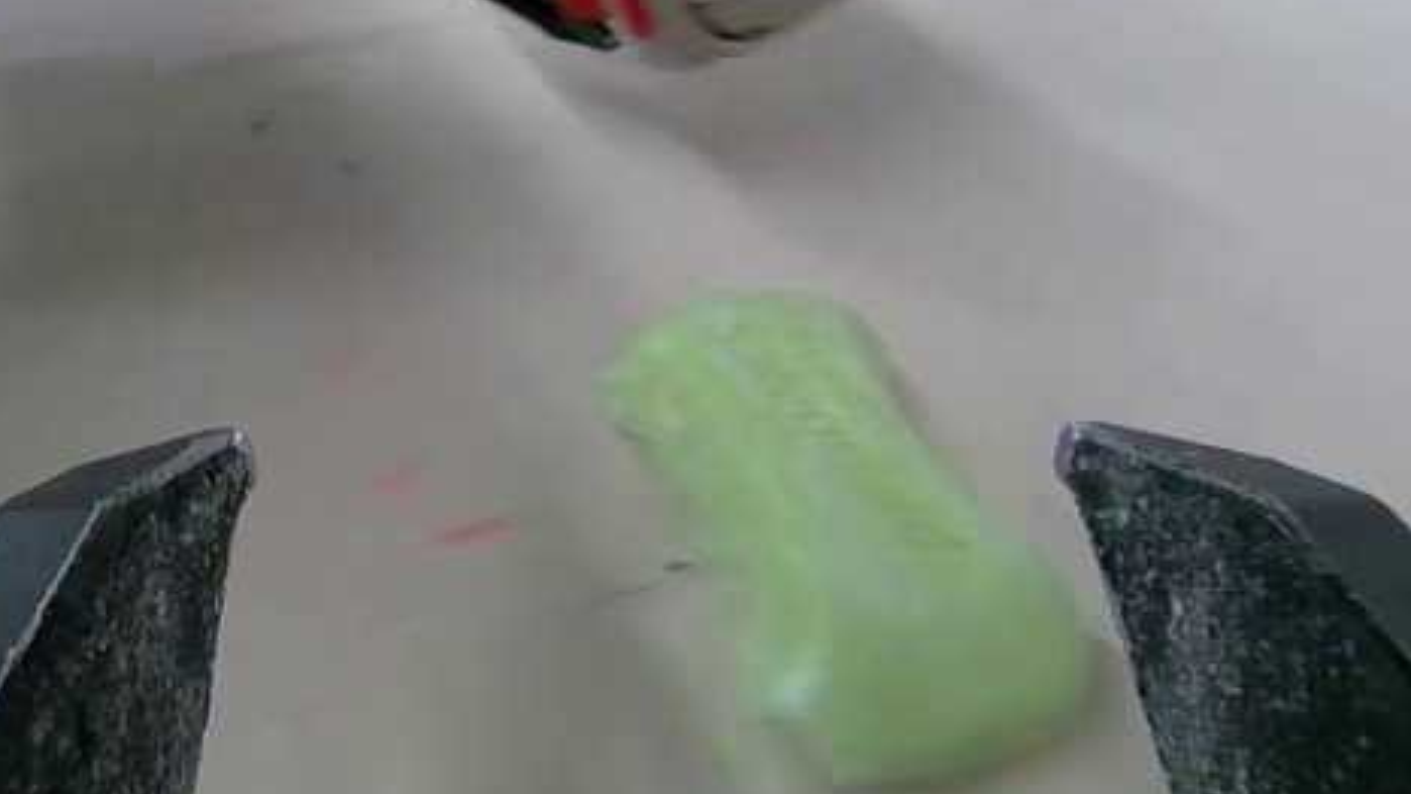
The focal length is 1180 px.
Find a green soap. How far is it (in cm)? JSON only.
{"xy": [915, 640], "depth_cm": 14.7}
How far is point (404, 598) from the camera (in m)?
0.17
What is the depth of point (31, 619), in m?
0.07
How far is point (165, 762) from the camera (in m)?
0.08
